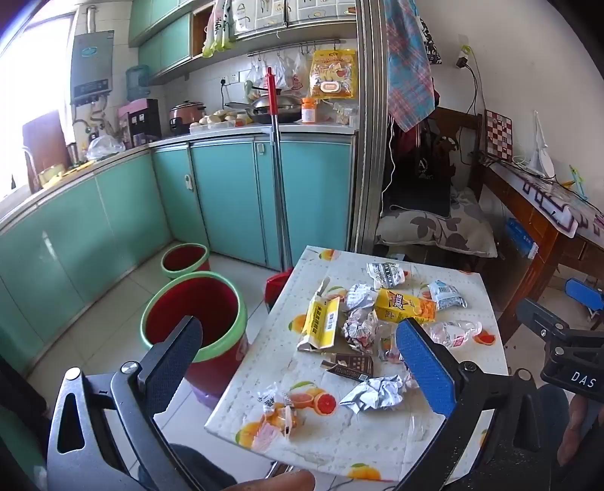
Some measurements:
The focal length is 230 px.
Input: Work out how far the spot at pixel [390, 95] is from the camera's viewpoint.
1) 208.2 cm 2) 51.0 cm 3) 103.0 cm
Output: 2
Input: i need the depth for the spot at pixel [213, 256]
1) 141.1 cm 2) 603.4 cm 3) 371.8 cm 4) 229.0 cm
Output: 1
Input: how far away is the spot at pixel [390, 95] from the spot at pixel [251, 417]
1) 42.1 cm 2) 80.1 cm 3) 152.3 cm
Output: 2
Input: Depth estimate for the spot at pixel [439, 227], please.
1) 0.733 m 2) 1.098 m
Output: 1
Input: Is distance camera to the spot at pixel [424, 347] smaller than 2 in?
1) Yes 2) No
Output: 2
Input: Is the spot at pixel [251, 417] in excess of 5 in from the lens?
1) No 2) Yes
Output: 2
